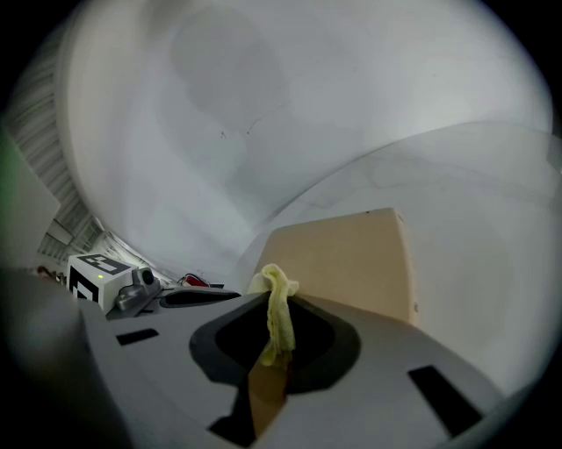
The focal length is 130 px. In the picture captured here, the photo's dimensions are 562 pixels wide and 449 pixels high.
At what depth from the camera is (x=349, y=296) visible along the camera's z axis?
87 mm

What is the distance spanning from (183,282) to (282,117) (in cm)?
176.7

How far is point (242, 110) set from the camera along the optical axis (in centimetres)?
23.7

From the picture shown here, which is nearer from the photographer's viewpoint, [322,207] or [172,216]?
[322,207]

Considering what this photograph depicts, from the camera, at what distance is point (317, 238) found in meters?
0.14

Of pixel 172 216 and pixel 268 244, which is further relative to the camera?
pixel 172 216

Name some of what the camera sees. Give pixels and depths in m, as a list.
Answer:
- book (351,259): 0.103 m
- cloth (278,309): 0.088 m

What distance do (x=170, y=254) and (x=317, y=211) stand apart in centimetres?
142.0

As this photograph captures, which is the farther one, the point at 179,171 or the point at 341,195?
the point at 179,171

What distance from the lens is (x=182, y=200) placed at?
48.1 cm

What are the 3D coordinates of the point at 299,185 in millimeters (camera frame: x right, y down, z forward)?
(54, -112, 356)

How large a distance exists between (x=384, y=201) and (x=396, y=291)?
143mm

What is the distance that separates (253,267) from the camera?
249 millimetres

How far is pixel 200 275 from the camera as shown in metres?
1.29

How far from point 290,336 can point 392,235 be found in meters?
0.12

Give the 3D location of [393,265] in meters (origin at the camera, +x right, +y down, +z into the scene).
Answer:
(0.087, 0.030, 0.080)

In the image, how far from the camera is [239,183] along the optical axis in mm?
385

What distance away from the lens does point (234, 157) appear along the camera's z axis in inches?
12.80
